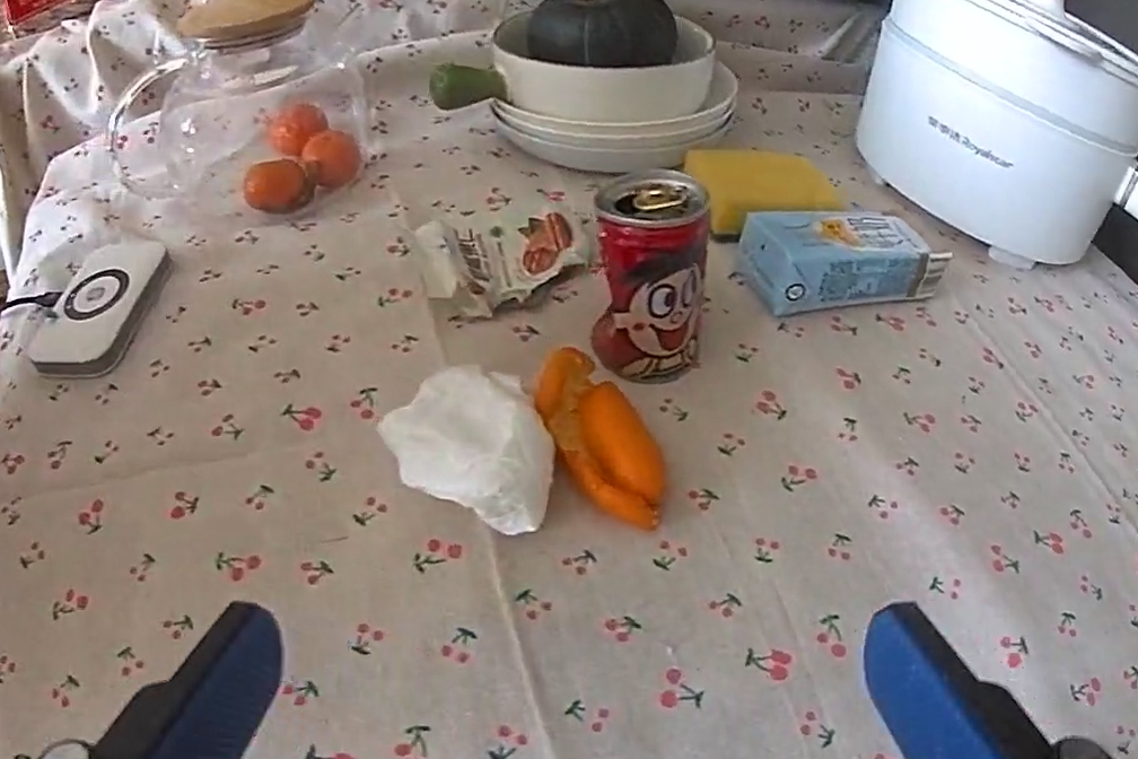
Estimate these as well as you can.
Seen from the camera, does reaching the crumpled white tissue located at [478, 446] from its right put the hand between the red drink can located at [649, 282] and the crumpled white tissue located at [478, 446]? Yes
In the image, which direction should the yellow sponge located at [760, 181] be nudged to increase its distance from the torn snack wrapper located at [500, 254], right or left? Right
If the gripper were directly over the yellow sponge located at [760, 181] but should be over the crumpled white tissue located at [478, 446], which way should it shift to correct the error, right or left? Left
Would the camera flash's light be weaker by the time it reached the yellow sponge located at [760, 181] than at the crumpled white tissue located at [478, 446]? Yes
